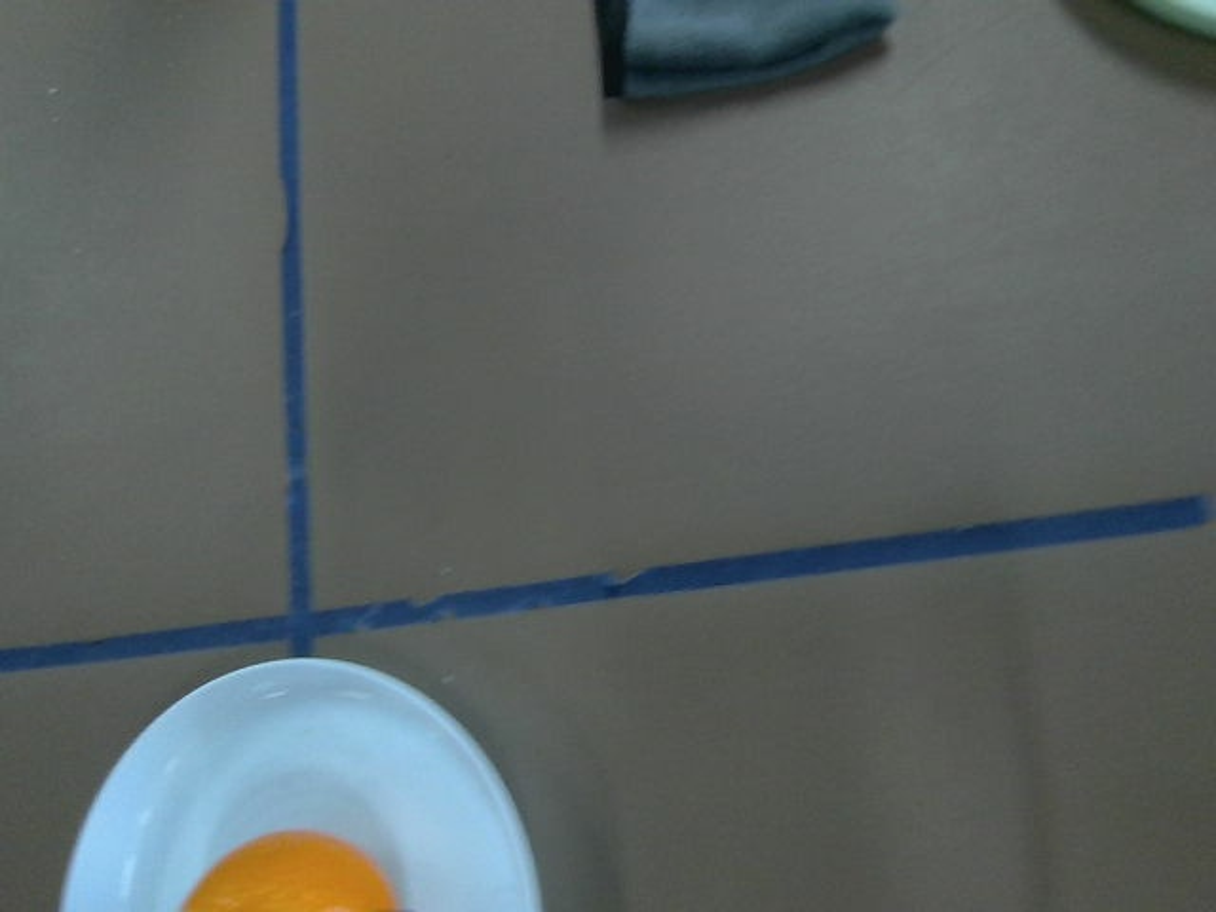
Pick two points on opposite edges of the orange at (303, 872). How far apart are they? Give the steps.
Actual size: about 6.5 cm
Edge pixels: (209, 872), (382, 872)
Size in the image = 382 - 209 = 173 px
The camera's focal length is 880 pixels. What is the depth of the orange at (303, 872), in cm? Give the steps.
Distance from the camera = focal length * actual size / size in the image = 880 * 6.5 / 173 = 33.1 cm
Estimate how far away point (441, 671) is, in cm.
33.8
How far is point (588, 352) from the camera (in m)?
0.350
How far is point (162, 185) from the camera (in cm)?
41.0
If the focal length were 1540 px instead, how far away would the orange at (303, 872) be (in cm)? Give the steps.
Distance from the camera = focal length * actual size / size in the image = 1540 * 6.5 / 173 = 57.9 cm
